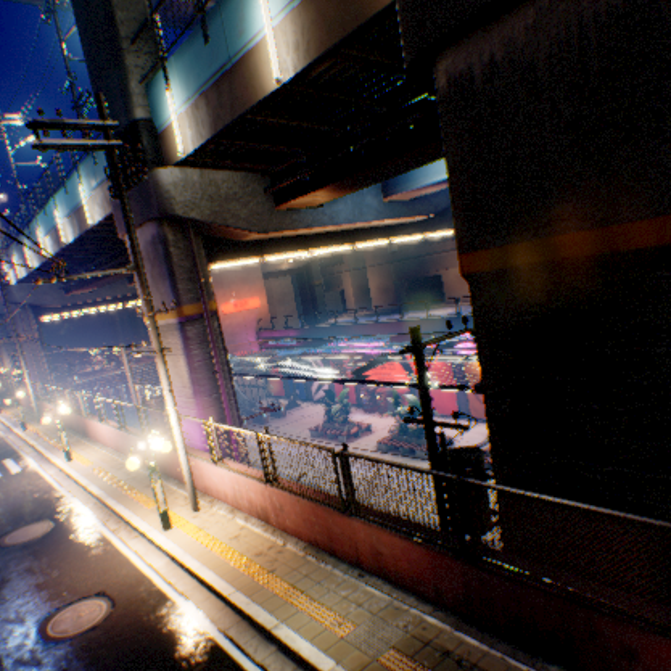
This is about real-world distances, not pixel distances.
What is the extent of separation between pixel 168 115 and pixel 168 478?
1092 cm

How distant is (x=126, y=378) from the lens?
4997 centimetres

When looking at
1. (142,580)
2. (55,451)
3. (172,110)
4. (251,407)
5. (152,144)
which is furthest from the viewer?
(251,407)

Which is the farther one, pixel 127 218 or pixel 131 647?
pixel 127 218

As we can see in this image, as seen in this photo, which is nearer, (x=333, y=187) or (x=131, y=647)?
(x=131, y=647)

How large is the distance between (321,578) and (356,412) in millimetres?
33800

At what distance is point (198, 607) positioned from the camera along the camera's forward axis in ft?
28.8

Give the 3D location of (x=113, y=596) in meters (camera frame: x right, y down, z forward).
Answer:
(-4.41, 5.16, 9.59)

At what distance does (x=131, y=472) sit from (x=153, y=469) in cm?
594

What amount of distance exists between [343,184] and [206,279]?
5.34 metres

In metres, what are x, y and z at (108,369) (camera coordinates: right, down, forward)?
(-22.36, 3.40, 49.08)

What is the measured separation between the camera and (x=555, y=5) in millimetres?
6437

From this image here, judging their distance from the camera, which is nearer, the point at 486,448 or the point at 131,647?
the point at 131,647

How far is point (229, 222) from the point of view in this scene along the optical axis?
55.9 feet

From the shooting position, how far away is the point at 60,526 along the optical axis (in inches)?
531

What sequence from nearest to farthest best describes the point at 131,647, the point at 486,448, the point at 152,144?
the point at 131,647
the point at 152,144
the point at 486,448

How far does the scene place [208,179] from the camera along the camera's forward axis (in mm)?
16621

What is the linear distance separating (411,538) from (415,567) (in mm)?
459

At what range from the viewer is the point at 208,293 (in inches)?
670

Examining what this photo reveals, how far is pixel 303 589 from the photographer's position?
8.54m

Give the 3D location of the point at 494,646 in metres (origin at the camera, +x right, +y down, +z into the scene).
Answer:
(2.08, 4.10, 6.64)

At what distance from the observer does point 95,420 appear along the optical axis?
819 inches

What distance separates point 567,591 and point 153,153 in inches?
620
